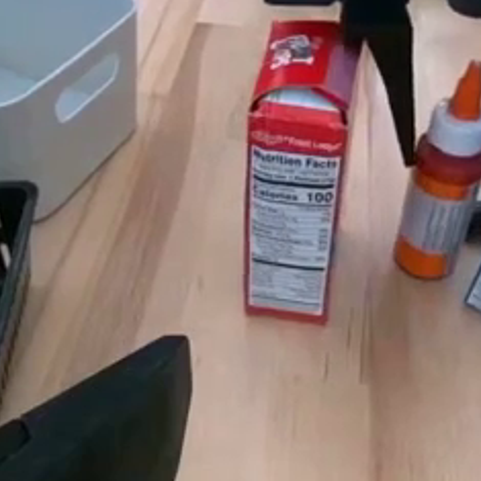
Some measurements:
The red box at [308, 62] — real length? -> 0.136m
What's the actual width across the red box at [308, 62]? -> 0.037m
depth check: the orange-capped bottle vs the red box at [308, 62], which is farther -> the orange-capped bottle
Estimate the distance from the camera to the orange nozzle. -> 0.287m
